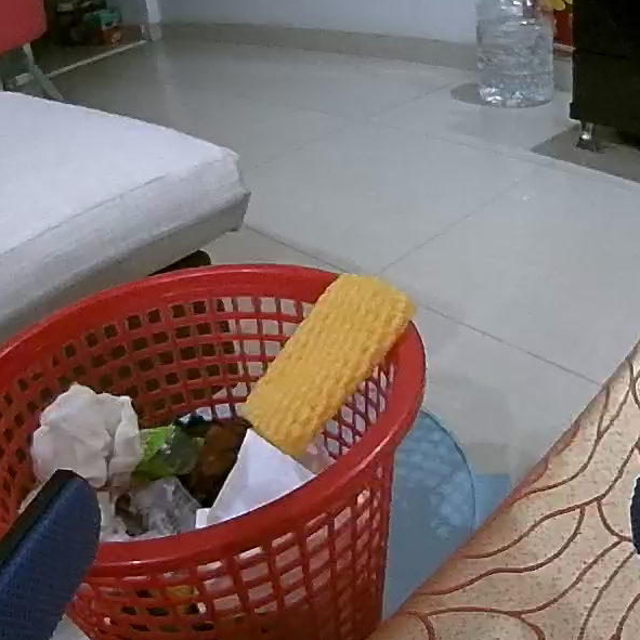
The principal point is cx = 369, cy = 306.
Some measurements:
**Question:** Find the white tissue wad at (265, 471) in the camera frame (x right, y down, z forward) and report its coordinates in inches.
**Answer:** (-1.6, 2.7, 10.1)

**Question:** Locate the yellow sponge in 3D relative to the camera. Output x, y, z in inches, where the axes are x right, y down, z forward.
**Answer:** (-0.1, 0.4, 10.6)

